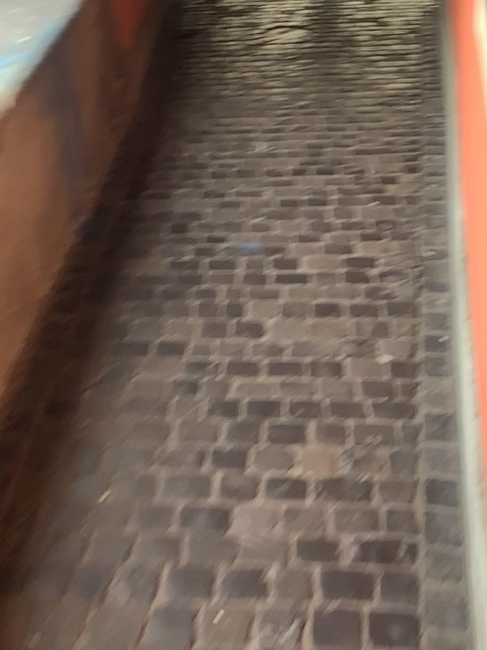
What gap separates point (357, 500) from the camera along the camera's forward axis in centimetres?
198

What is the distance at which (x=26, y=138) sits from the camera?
8.58 feet

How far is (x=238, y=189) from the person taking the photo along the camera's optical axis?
337 cm

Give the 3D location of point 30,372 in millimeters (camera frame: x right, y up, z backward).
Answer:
(-581, -129, -2467)

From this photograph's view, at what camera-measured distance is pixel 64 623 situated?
173cm

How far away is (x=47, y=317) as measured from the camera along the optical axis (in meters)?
2.69

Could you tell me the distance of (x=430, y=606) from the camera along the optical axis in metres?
1.72

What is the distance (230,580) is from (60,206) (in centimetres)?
157

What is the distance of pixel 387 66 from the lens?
4514mm

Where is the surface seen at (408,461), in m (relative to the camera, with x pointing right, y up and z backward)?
(0.38, -0.31, -2.07)

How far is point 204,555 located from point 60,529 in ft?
1.06

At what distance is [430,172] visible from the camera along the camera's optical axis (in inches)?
133

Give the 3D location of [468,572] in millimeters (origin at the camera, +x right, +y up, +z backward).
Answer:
(425, -466, -1719)

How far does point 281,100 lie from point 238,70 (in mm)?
520

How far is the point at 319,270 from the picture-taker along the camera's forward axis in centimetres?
283

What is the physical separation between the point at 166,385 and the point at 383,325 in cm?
64

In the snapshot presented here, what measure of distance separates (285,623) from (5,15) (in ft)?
8.12
